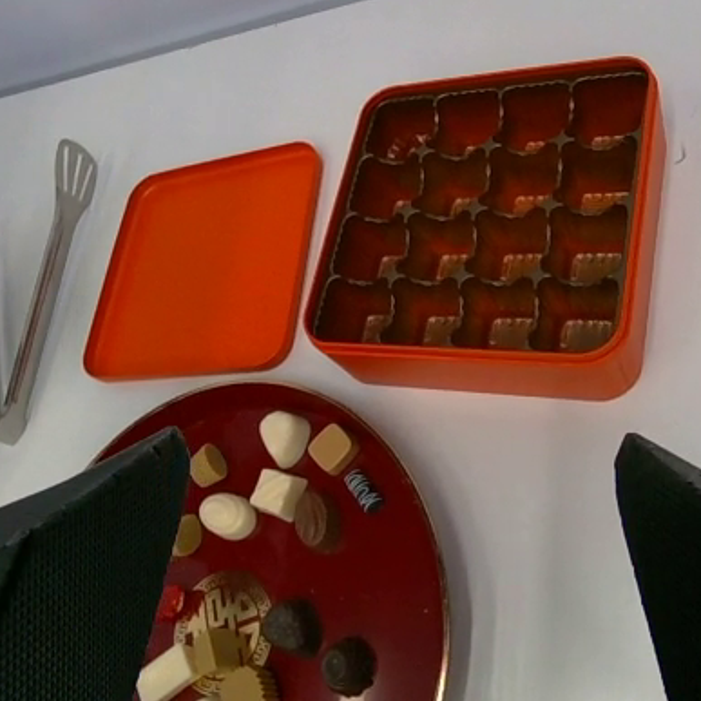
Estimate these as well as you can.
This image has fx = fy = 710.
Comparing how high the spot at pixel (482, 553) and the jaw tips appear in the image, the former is lower.
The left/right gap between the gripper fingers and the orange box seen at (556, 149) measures 3 inches to the right.
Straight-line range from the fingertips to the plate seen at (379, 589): 10 inches.
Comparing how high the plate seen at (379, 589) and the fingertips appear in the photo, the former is lower.
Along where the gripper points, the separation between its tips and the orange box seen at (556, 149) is 11 inches.
